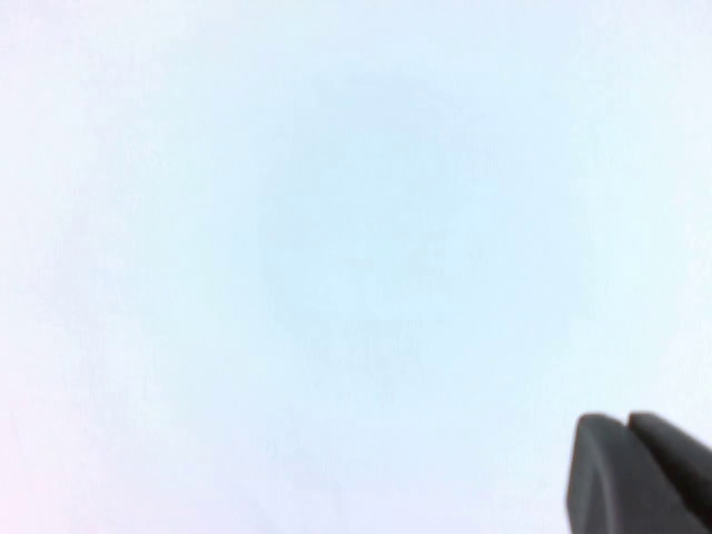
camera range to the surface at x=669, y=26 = 13 inches
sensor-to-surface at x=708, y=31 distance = 13 inches
